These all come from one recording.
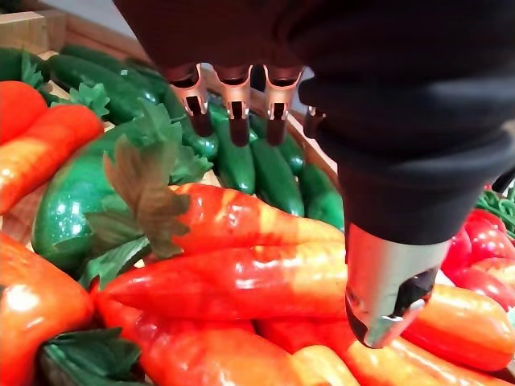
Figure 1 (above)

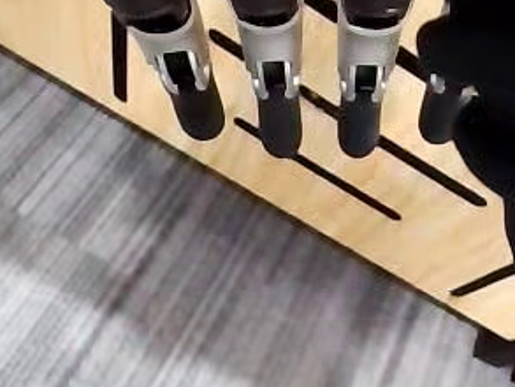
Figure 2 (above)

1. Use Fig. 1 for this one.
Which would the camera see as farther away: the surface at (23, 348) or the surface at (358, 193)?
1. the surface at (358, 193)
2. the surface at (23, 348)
2
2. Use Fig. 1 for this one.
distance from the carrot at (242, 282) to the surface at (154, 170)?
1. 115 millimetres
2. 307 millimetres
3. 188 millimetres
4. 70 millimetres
4
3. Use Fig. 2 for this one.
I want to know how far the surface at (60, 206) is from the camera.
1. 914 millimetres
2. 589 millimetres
2
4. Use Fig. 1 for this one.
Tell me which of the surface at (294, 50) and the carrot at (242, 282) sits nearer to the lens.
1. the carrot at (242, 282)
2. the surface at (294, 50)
2
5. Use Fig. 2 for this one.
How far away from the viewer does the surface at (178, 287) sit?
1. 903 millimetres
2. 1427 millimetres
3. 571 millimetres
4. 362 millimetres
3
